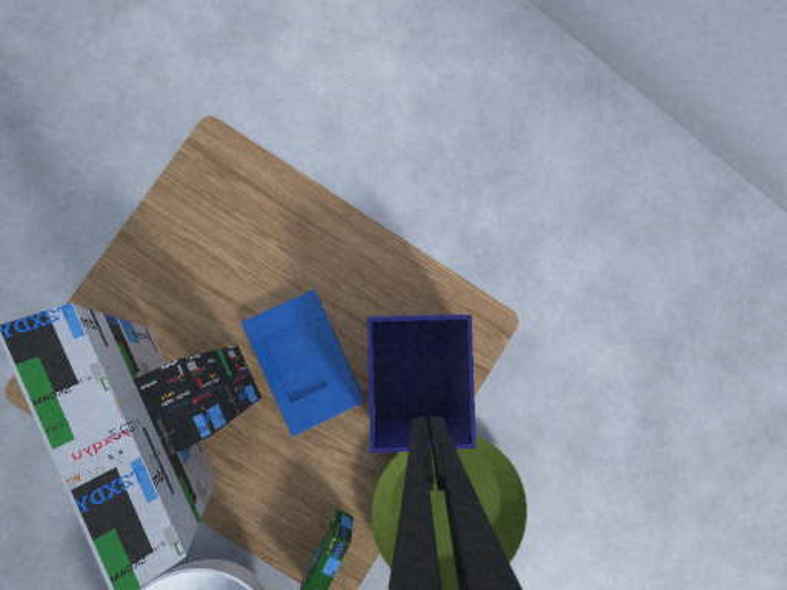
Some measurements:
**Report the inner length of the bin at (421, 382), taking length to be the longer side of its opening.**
107 mm

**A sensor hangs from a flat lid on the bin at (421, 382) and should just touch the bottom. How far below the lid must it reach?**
70 mm

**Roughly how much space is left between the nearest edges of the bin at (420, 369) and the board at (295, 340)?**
6 mm

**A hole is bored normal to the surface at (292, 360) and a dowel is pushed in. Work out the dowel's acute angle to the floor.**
90 deg

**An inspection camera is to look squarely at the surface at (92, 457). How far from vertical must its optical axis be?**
21 deg

